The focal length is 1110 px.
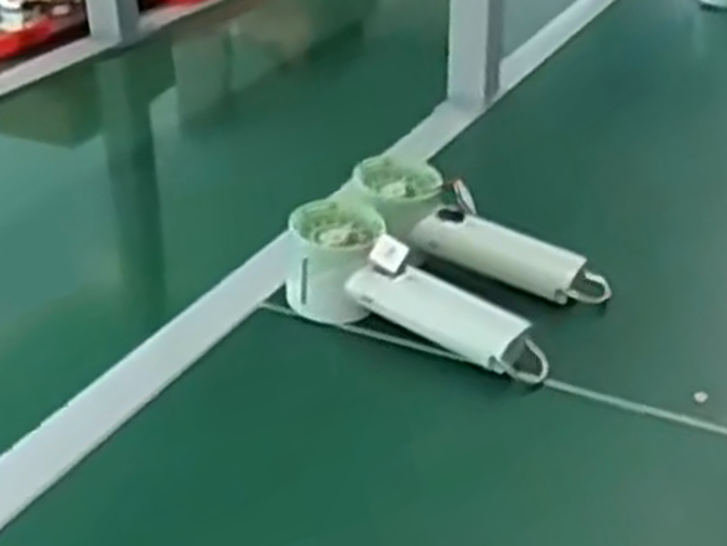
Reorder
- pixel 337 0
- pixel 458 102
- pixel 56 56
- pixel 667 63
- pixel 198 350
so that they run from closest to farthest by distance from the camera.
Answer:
pixel 198 350
pixel 458 102
pixel 56 56
pixel 667 63
pixel 337 0

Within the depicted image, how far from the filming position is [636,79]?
1.505 meters

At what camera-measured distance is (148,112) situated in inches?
53.63

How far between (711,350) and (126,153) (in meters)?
0.850

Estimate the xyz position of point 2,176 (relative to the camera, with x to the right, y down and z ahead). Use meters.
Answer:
(-0.447, -0.119, 1.402)

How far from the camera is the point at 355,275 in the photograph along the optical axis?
2.362 feet

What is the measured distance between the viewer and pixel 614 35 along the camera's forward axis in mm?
1503

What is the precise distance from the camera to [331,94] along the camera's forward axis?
2.591m

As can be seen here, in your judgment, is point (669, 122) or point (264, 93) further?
point (264, 93)

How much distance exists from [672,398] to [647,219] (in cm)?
27.4

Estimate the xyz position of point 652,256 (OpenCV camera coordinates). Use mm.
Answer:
(420, -25, 1583)

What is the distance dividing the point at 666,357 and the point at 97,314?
812 mm

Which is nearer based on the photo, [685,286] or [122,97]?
[122,97]

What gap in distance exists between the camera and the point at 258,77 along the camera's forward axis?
2.527m

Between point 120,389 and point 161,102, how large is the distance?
2.467ft

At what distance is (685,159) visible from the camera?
1489 millimetres

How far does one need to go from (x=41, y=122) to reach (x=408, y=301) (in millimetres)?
814

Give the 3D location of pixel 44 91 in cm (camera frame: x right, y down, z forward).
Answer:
(-38.1, -21.7, 135.1)

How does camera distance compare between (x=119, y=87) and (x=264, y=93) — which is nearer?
(x=119, y=87)

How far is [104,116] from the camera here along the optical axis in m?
1.365

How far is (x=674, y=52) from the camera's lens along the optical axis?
1.444 metres

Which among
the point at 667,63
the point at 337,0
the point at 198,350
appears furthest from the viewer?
the point at 337,0

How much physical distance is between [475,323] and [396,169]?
0.561ft
